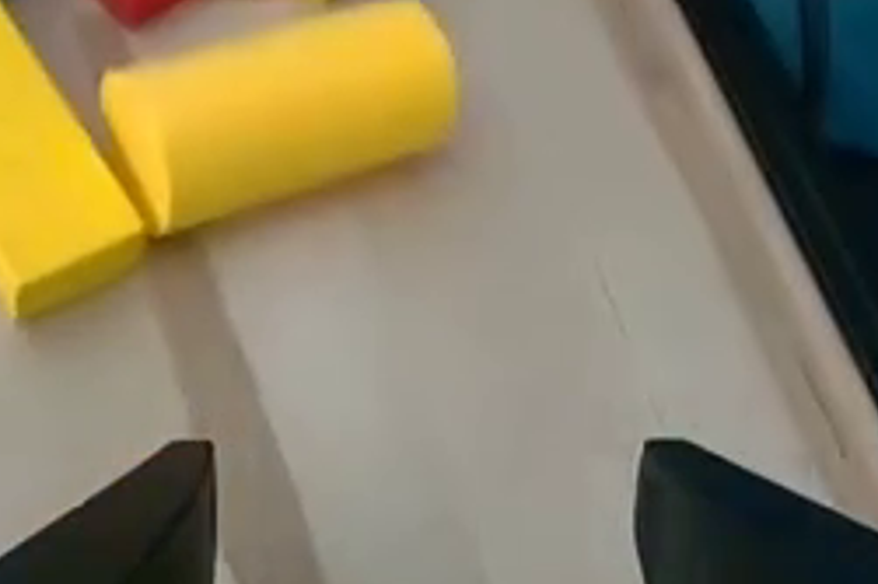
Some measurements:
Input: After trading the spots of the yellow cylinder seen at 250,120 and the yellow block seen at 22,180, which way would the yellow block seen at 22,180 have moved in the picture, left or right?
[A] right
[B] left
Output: [A]
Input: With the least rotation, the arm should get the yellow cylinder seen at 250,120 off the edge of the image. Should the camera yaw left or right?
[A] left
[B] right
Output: [B]
